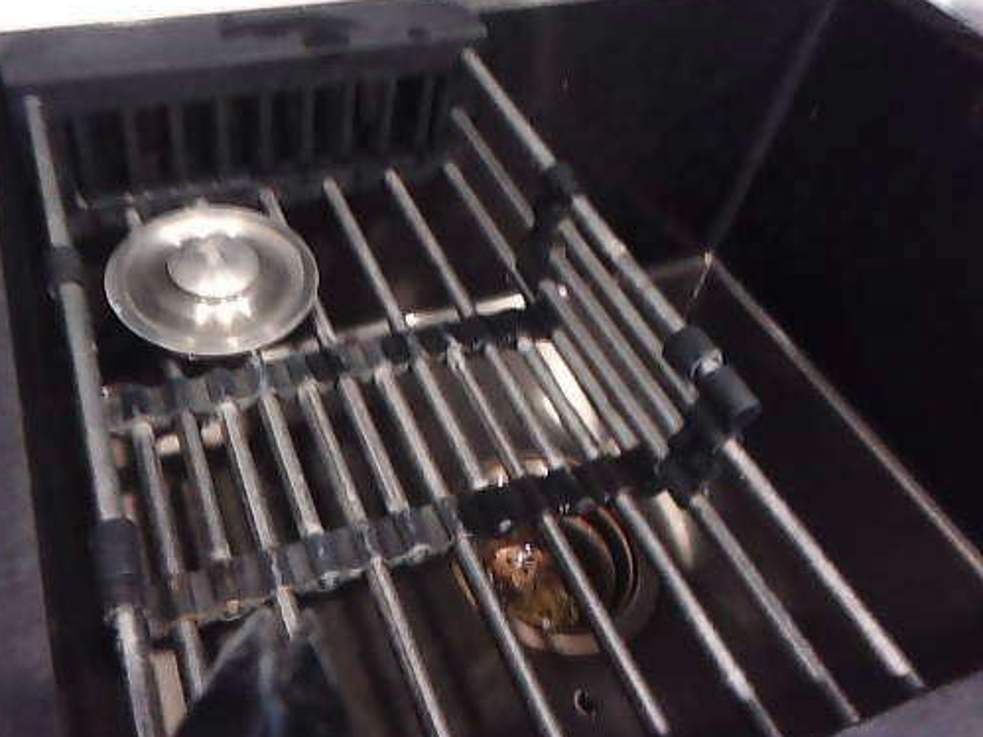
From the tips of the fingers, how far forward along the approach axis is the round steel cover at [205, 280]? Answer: Roughly 9.9 in
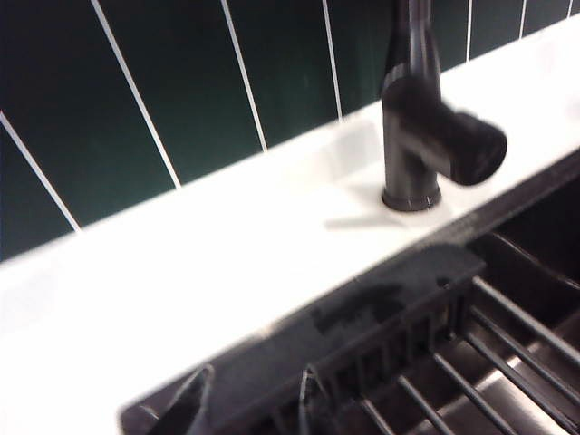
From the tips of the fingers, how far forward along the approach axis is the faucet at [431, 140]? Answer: Roughly 7.6 in
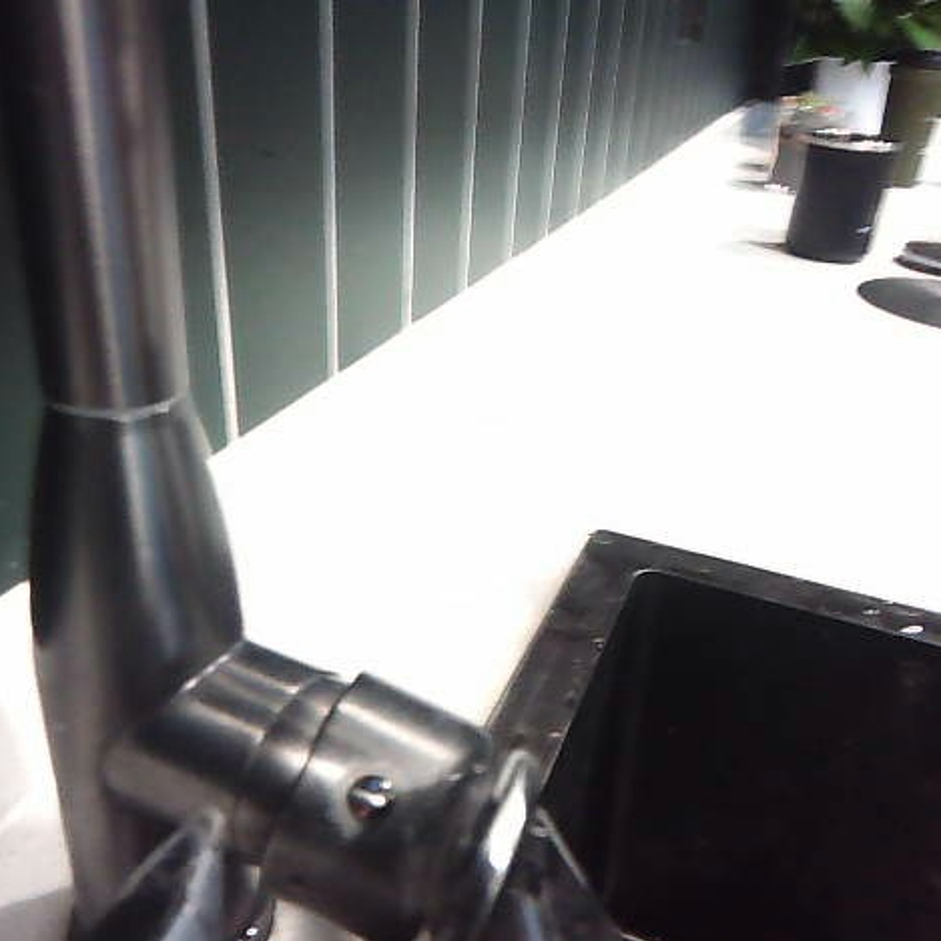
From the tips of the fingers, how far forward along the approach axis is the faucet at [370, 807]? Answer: Roughly 1.8 in
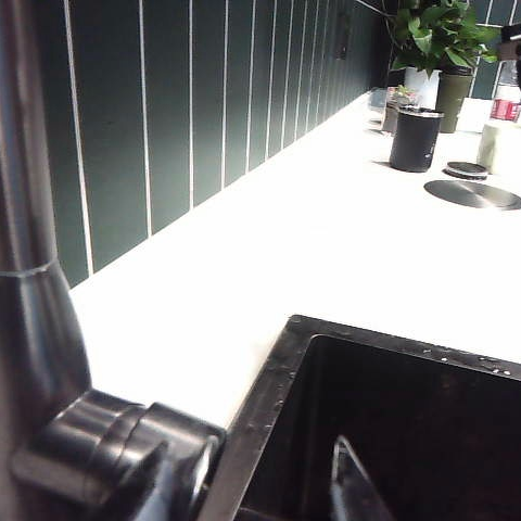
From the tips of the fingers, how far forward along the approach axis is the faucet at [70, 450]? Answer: Roughly 2.1 in
